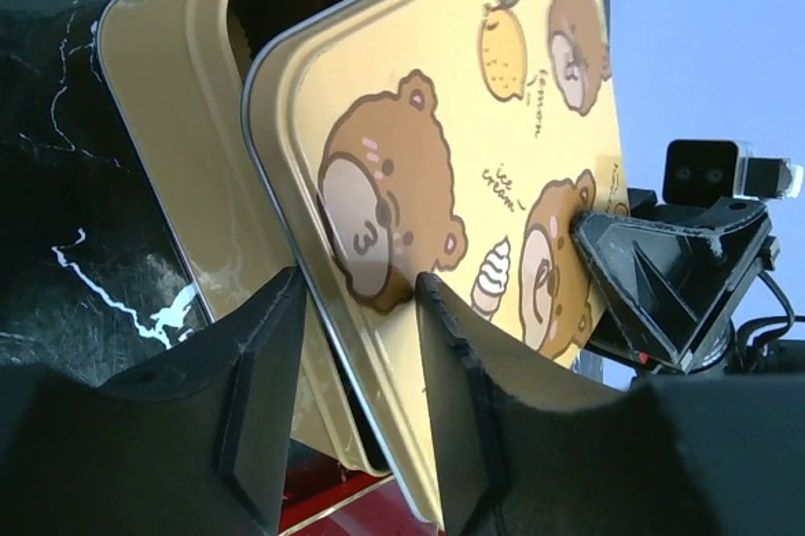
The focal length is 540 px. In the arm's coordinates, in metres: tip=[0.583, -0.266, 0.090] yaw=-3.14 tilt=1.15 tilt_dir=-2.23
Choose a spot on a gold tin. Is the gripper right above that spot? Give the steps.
Gold tin: pixel (430, 129)
Spot straight below the gripper: (360, 280)
Gap right in the picture ~ 0.013 m
Gap up in the picture ~ 0.042 m
Picture right, in the arm's axes = (cos(yaw), sin(yaw)) = (cos(-3.14), sin(-3.14)) = (-1.000, -0.002)
Picture up, in the arm's axes = (-sin(yaw), cos(yaw)) = (0.002, -1.000)
Move = gap right * picture right + gap up * picture up = 0.013 * (-1.000, -0.002) + 0.042 * (0.002, -1.000) = (-0.013, -0.042) m
New position = tip + move = (0.583, -0.266) + (-0.013, -0.042) = (0.570, -0.308) m
Length of the move = sqrt((-0.013)**2 + (-0.042)**2) = 0.044 m
Lined up (within 0.02 m)? 0.044 >= 0.02, so no
